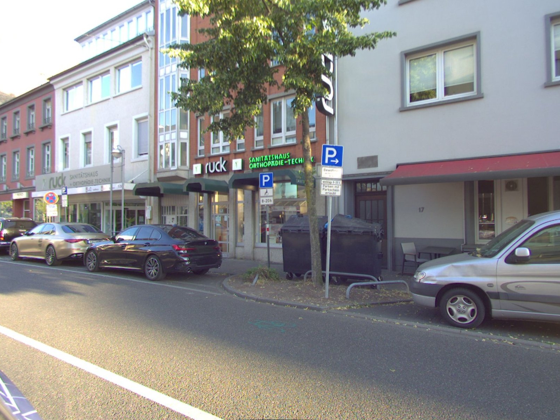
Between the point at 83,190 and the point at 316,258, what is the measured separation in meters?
14.2

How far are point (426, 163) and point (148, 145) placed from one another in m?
12.2

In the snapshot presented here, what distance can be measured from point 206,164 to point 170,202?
2744 millimetres

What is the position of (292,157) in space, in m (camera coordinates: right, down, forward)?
(0.42, -1.76, 12.00)

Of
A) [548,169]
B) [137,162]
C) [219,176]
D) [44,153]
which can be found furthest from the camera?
[44,153]

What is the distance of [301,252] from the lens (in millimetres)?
8697

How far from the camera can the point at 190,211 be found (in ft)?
47.8

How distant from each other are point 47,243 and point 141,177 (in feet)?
17.9

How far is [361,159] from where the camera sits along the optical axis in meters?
10.7

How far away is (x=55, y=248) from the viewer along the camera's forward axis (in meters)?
11.7

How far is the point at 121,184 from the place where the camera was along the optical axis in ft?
50.3

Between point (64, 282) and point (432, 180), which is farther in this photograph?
point (64, 282)

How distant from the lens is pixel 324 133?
11.3 metres

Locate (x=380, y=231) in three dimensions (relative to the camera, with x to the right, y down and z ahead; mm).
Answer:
(2252, 468, 7846)

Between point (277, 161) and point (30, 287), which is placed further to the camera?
point (277, 161)

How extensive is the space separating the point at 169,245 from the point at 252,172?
5.16 meters

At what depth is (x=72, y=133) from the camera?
66.6ft

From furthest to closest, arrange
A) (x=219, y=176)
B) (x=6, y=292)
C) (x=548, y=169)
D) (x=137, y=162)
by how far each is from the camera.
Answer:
(x=137, y=162), (x=219, y=176), (x=6, y=292), (x=548, y=169)

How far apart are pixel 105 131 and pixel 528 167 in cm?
1851

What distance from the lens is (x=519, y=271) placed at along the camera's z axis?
4.62 metres

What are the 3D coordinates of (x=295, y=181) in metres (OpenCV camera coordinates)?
(0.46, -0.81, 10.38)

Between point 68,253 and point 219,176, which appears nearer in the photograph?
point 68,253

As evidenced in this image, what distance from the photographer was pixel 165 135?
15.0 m
